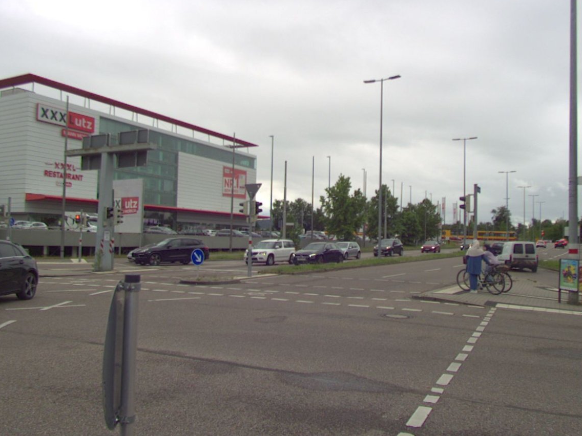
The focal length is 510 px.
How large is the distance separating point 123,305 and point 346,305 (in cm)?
547

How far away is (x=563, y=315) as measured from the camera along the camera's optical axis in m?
12.4

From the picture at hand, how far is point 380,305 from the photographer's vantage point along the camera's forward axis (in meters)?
13.1

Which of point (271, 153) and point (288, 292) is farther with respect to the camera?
point (271, 153)

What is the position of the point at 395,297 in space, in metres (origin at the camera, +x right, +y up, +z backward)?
(3.16, -2.33, -15.50)

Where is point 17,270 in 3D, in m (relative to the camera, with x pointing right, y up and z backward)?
(-6.37, -1.20, -11.83)

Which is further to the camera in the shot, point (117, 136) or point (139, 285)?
point (117, 136)

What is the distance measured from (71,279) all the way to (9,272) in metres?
9.91

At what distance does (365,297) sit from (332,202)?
5746 cm

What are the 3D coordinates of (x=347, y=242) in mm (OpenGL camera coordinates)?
(7995, -3322, -71987)

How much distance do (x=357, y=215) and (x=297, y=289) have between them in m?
56.6

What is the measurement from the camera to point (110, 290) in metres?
15.9

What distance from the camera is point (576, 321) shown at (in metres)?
11.5

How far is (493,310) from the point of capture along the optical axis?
1273 cm

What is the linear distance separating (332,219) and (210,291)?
57.3 m

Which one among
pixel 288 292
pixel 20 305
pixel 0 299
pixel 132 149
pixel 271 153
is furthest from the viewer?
pixel 271 153

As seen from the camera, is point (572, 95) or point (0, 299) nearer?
point (0, 299)

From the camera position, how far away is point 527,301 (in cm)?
1477

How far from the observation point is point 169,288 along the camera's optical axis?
16896 mm

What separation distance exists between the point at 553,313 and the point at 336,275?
39.2 ft

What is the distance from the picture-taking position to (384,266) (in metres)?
31.7

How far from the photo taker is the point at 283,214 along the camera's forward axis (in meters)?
55.9

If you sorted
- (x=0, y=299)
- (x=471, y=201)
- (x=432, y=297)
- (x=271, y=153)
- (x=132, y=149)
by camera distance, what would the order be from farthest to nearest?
(x=271, y=153) → (x=132, y=149) → (x=471, y=201) → (x=432, y=297) → (x=0, y=299)
